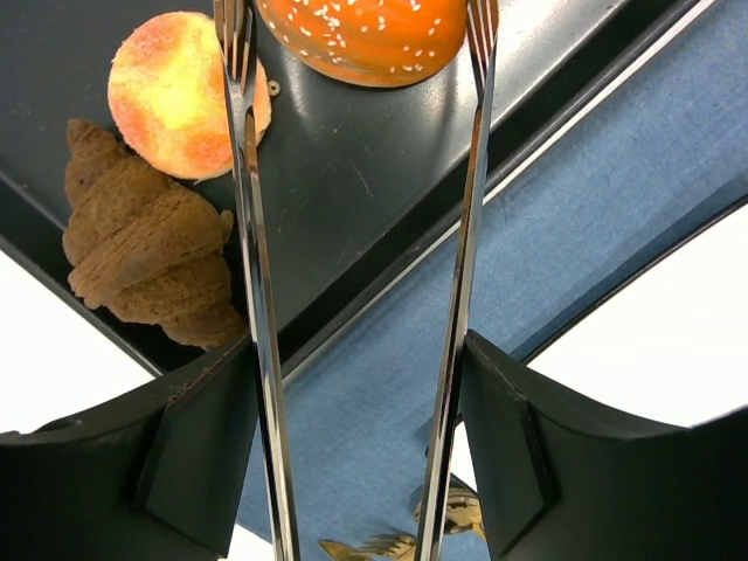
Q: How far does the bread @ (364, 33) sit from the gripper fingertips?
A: 10.2 centimetres.
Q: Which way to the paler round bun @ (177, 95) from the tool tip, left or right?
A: Left.
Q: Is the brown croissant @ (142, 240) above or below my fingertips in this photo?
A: Above.
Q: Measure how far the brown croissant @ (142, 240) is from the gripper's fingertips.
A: 10.4 centimetres.
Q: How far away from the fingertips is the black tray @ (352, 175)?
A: 9.8 centimetres.
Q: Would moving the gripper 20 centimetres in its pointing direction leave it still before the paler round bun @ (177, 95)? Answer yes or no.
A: No.
